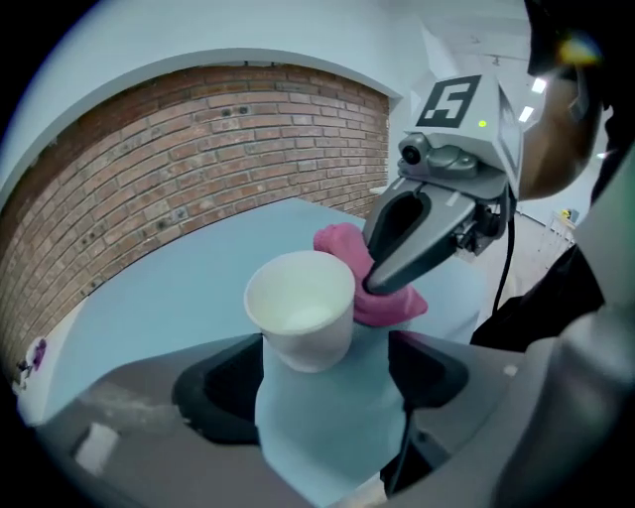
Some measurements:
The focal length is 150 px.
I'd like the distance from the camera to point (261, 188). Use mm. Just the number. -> 625
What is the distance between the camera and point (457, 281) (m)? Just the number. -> 0.20
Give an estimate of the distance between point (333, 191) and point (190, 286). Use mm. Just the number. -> 850
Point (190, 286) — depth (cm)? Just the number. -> 25
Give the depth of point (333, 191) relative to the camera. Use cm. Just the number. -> 88
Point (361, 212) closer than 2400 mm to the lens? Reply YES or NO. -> YES
